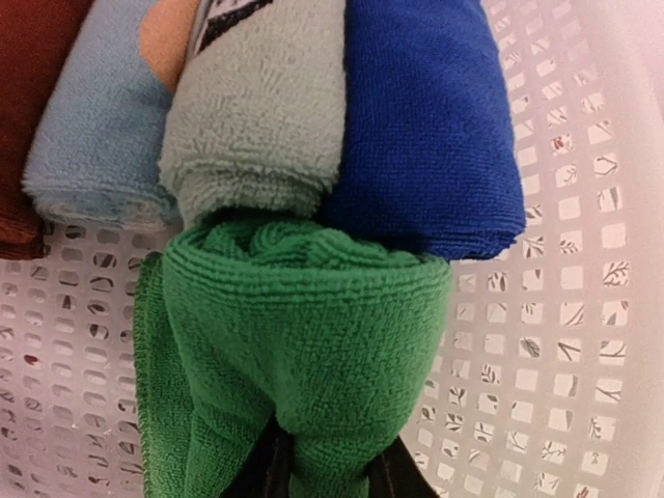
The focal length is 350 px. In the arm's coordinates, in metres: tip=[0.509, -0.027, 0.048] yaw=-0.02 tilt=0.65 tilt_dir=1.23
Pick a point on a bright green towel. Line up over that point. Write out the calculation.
Bright green towel: pixel (305, 322)
Spot straight below the gripper: (330, 422)
Gap right in the picture ~ -0.013 m
Gap up in the picture ~ 0.032 m
Picture right, in the arm's axes = (cos(yaw), sin(yaw)) = (cos(-0.02), sin(-0.02)) = (1.000, -0.020)
Picture up, in the arm's axes = (-sin(yaw), cos(yaw)) = (0.020, 1.000)
Move = gap right * picture right + gap up * picture up = -0.013 * (1.000, -0.020) + 0.032 * (0.020, 1.000) = (-0.012, 0.032) m
New position = tip + move = (0.509, -0.027) + (-0.012, 0.032) = (0.497, 0.005) m
Length of the move = sqrt((-0.012)**2 + 0.032**2) = 0.034 m
Lined up to begin with (within 0.02 m)? 0.034 >= 0.02, so no
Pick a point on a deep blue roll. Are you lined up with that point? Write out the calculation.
Deep blue roll: pixel (430, 184)
Spot straight below the gripper: (330, 422)
Gap right in the picture ~ 0.021 m
Gap up in the picture ~ 0.065 m
Picture right, in the arm's axes = (cos(yaw), sin(yaw)) = (cos(-0.02), sin(-0.02)) = (1.000, -0.020)
Picture up, in the arm's axes = (-sin(yaw), cos(yaw)) = (0.020, 1.000)
Move = gap right * picture right + gap up * picture up = 0.021 * (1.000, -0.020) + 0.065 * (0.020, 1.000) = (0.022, 0.065) m
New position = tip + move = (0.509, -0.027) + (0.022, 0.065) = (0.531, 0.038) m
Length of the move = sqrt(0.022**2 + 0.065**2) = 0.069 m
Lined up (within 0.02 m)? 0.069 >= 0.02, so no
